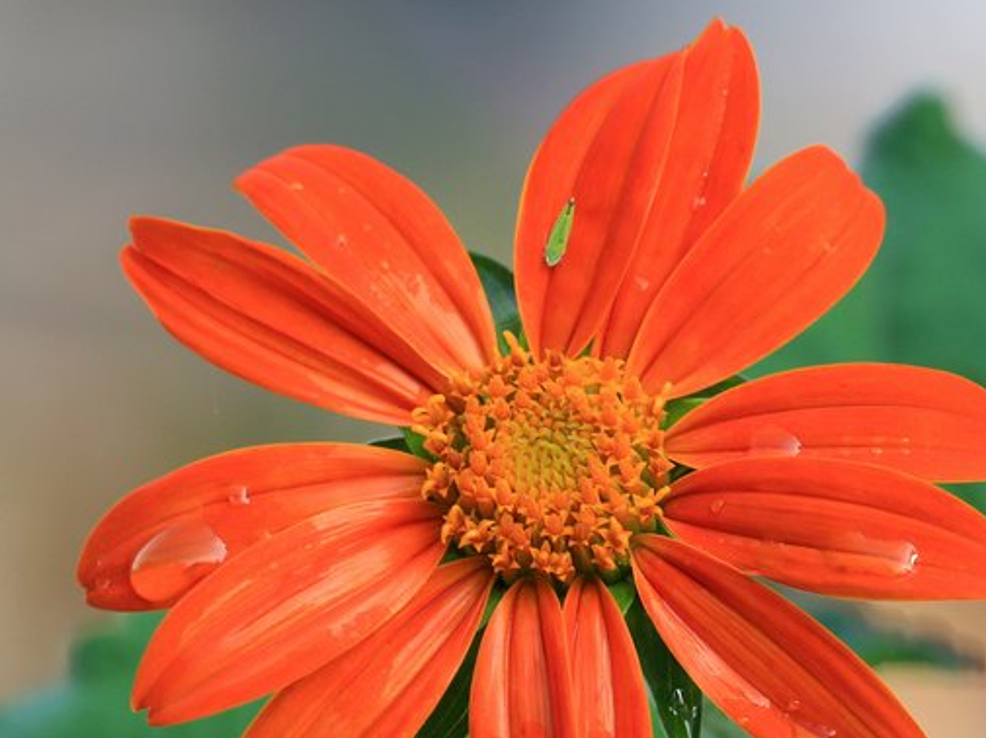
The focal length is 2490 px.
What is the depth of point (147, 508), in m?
0.188
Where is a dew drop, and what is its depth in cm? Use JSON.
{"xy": [176, 561], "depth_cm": 18.8}
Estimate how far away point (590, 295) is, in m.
0.205
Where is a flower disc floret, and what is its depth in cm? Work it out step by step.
Location: (545, 463)
Edges: (414, 430), (666, 485)
Span in pixels = sqrt((666 - 414)^2 + (485 - 430)^2) = 258 px
Physical span ≈ 2.1 cm
Distance = focal length * physical span / span in pixels = 2490 * 2.1 / 258 = 20.3 cm
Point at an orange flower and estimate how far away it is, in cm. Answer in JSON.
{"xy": [547, 483], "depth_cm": 19.7}
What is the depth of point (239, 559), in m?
0.191
